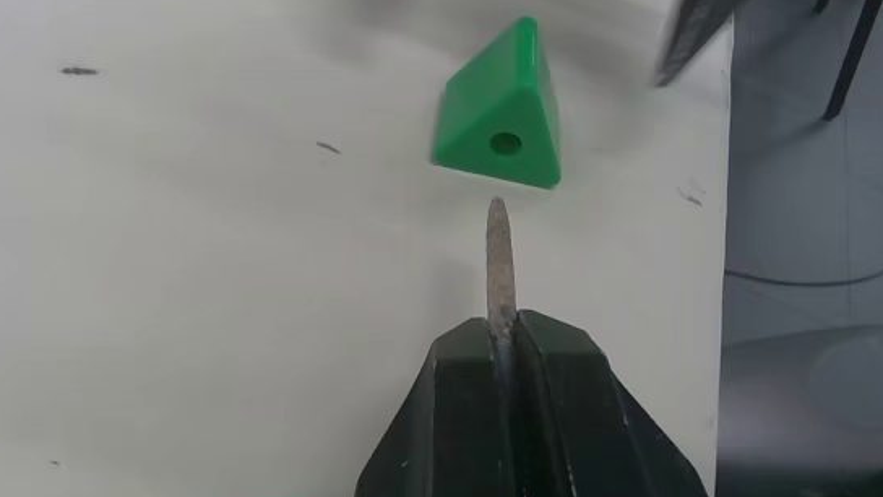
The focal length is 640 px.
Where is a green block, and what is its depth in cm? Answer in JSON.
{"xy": [499, 114], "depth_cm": 14.6}
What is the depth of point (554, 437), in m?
0.066
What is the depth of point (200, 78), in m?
0.159
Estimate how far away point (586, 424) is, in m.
0.067
